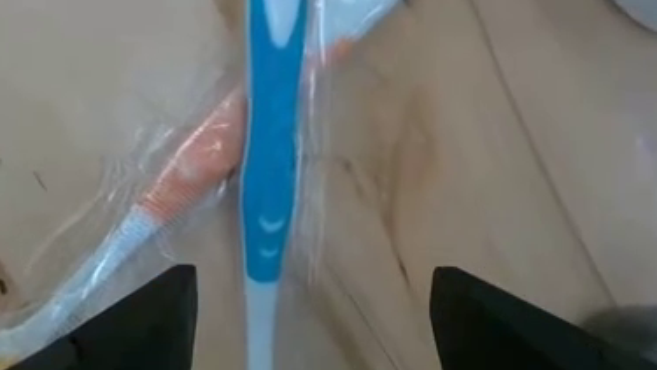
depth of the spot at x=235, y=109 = 12.8 cm
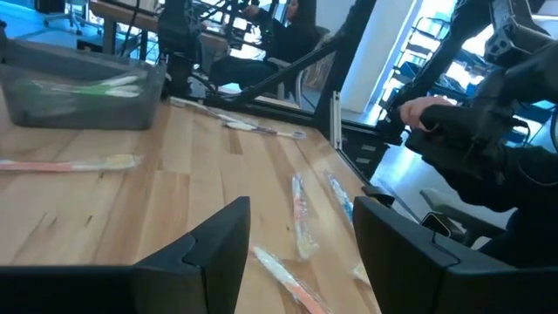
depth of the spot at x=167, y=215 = 31.3 cm
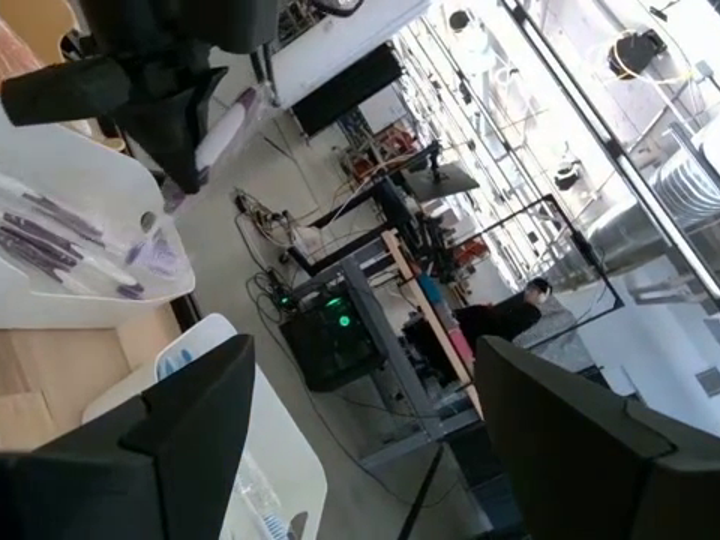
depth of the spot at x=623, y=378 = 404.4 cm
